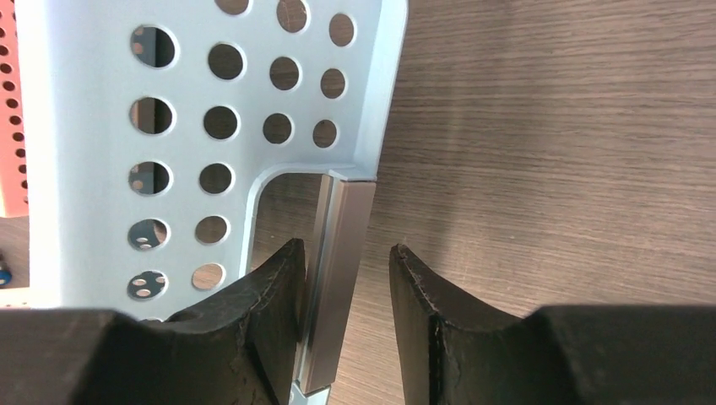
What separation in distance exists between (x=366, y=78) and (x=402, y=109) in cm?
7.4

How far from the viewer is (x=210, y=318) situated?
7.3 centimetres

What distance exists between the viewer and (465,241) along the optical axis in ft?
0.69

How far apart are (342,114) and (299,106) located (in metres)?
0.02

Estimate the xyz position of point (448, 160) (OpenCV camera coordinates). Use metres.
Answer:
(0.054, -0.026, 0.207)

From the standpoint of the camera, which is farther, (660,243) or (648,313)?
(660,243)

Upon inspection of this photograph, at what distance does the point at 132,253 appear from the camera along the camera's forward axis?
121mm

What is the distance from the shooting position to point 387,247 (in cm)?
23.7

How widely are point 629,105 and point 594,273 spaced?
0.08 m

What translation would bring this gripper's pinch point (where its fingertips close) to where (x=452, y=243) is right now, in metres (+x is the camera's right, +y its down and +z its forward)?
(0.061, 0.003, 0.065)

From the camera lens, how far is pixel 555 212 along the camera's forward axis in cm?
18.5

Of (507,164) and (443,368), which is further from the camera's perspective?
(507,164)

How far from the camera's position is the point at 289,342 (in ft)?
0.37

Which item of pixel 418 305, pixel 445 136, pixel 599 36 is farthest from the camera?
pixel 445 136

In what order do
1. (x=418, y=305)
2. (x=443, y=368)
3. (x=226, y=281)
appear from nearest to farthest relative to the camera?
(x=443, y=368) → (x=418, y=305) → (x=226, y=281)

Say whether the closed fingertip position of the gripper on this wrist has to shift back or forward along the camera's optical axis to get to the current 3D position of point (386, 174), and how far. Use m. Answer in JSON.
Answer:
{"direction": "forward", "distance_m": 0.079}

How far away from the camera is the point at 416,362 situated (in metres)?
0.09

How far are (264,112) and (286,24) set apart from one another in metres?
0.14

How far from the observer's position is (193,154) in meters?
0.12

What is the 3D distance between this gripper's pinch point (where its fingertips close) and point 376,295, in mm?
109

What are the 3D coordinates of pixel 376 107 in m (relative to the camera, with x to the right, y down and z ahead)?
(0.009, -0.039, 0.144)

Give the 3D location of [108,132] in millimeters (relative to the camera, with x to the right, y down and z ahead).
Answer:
(-74, -22, 109)

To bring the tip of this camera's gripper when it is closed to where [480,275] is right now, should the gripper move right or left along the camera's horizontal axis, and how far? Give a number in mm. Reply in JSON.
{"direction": "right", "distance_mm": 76}

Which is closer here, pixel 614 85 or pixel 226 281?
pixel 226 281

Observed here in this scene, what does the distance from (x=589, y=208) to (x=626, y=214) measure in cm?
1.5

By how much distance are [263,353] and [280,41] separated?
0.331ft

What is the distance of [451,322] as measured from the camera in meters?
0.07
